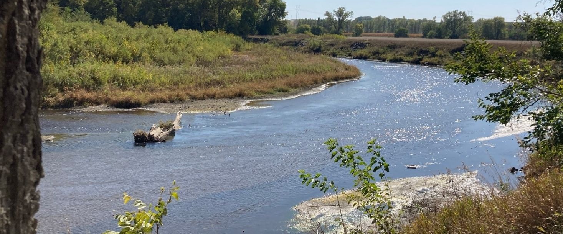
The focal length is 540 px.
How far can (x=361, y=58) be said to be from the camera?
62.3 m

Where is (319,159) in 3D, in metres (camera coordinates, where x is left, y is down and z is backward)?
(-1.08, 1.22, -15.43)

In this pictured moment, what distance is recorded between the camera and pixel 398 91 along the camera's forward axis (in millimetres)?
31559

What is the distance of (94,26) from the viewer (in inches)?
1683

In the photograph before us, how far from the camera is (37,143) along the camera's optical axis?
7.82 feet

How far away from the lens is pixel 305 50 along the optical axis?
64737mm

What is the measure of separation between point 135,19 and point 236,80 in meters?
49.2

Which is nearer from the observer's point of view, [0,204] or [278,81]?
[0,204]

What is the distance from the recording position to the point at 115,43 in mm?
35232

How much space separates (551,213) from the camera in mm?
4701

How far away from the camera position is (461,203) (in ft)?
19.7

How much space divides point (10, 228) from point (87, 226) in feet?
27.8

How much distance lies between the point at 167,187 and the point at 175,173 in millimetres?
1475

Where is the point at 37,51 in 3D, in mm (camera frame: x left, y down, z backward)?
(1051, -283, -2329)

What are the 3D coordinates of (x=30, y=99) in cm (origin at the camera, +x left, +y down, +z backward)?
(106, -8, -229)

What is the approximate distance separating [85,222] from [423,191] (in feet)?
23.1

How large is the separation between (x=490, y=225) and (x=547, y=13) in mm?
6483

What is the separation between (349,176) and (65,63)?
19.4m

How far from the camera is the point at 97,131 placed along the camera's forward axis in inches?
751

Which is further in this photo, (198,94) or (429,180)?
(198,94)

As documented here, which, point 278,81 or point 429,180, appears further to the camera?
point 278,81

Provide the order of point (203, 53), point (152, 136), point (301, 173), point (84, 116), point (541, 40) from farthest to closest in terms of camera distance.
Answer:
1. point (203, 53)
2. point (84, 116)
3. point (152, 136)
4. point (541, 40)
5. point (301, 173)

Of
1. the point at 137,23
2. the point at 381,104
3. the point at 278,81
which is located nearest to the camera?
the point at 381,104
